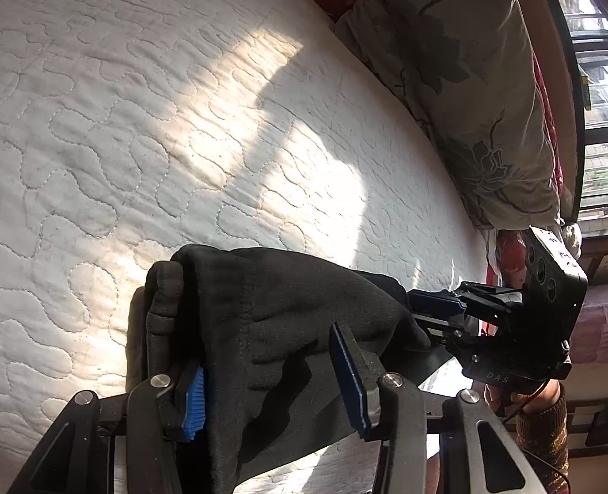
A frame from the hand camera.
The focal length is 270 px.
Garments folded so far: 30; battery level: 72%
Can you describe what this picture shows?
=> Two black grippers with blue pads are around a dark folded garment on a white quilted mattress, with a floral pillow in the background.
Which one is closer up, the black pants at column 289, row 317 or the sunlit white quilted mattress at column 112, row 136?
=> I'd say the sunlit white quilted mattress.
From the camera, how far is point column 491, row 185 (inches)?
=> 18.1 in or so.
If I'm looking through this camera, how far away is the floral pillow at column 457, row 70 (inches)?
=> 10.6 in from the camera.
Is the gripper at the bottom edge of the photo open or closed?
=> Open
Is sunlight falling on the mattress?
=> Yes, in bright patches
How much distance separates the camera from point column 168, row 151 (inches)?
=> Depth: 4.4 in.
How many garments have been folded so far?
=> 30 garments
